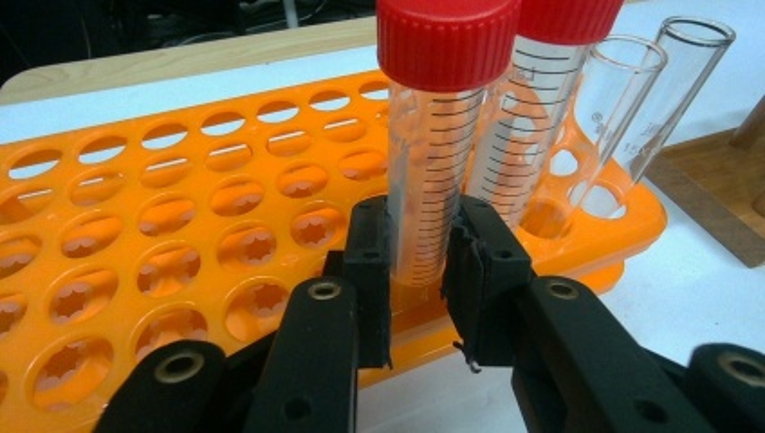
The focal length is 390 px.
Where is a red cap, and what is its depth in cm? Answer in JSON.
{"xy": [444, 40], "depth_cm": 5.0}
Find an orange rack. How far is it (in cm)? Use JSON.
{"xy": [175, 210], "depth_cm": 13.2}
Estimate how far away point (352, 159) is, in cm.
14.6
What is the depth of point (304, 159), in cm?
14.4
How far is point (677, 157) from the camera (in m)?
0.194
